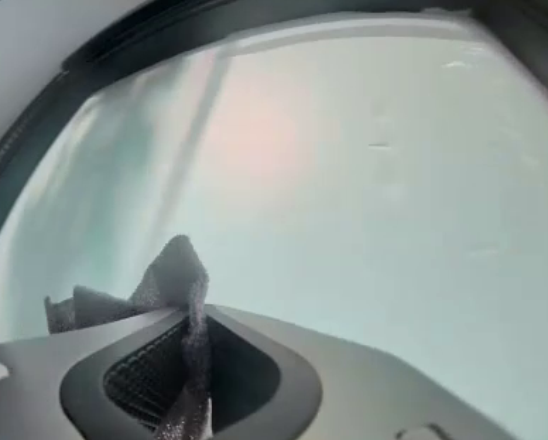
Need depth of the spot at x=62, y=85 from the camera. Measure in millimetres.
That's 274mm.
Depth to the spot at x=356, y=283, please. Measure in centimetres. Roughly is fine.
Its depth is about 11cm.
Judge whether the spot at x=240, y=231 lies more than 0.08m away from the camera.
yes
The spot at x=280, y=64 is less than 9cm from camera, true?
no
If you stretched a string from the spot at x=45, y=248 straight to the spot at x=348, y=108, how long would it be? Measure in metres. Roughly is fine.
About 0.34m, straight-line.
